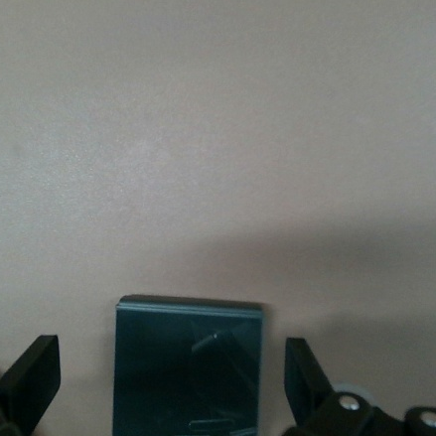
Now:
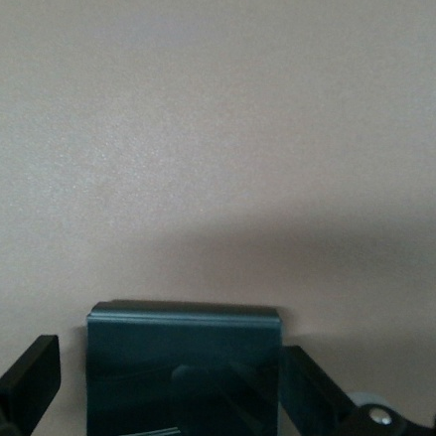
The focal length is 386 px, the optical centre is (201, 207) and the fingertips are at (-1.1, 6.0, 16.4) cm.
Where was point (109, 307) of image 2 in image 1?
[133, 299]
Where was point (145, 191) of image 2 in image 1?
[161, 205]
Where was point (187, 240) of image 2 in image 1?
[195, 247]
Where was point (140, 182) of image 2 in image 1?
[156, 197]
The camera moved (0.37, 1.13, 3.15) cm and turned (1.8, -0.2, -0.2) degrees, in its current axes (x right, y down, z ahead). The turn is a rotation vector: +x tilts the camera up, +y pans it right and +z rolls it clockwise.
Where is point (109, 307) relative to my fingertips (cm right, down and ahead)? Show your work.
Match in image 1: (133, 299)
Lens distortion: small
Corrected for the turn = (133, 299) rotated by (-1.8, 0.2, 0.2) degrees = (134, 312)
Parallax in x = 134 − 109 = 25 px
Pixels from centre = 134 − 201 = -67 px
Depth = (focal length × move right − pixels from centre × move ahead) ÷ parallax = (386 × 0.37 − (-67) × 3.15) ÷ 25 = (142.82 − (-211.05)) ÷ 25 = 353.87 ÷ 25 = 14.2 cm
Right of the camera = (x − centre x) × depth ÷ focal length = (109 − 201) × 14.2 ÷ 386 = -3.4 cm
Down from the camera = (y − centre y) × depth ÷ focal length = (307 − 207) × 14.2 ÷ 386 = 3.7 cm
From the fingertips = (right, down, depth) − fingertips = (-3.4, 3.7, 14.2) − (-1.1, 6.0, 16.4) = (-2.3, -2.3, -2.2) cm
Would the fingertips close on that exact spot? no
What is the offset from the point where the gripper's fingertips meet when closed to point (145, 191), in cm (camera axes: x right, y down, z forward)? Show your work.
Match in image 1: (161, 205)
Lens distortion: small
Corrected for the turn = (161, 205) rotated by (-1.8, 0.2, 0.2) degrees = (162, 217)
Parallax in y = 217 − 191 = 26 px
Pixels from centre = 217 − 207 = 10 px
Depth = (focal length × move down − pixels from centre × move ahead) ÷ parallax = (386 × 1.13 − 10 × 3.15) ÷ 26 = (436.18 − 31.5) ÷ 26 = 404.68 ÷ 26 = 15.6 cm
Right of the camera = (x − centre x) × depth ÷ focal length = (145 − 201) × 15.6 ÷ 386 = -2.3 cm
Down from the camera = (y − centre y) × depth ÷ focal length = (191 − 207) × 15.6 ÷ 386 = -0.6 cm
From the fingertips = (right, down, depth) − fingertips = (-2.3, -0.6, 15.6) − (-1.1, 6.0, 16.4) = (-1.2, -6.6, -0.8) cm
Would the fingertips close on that exact spot? no
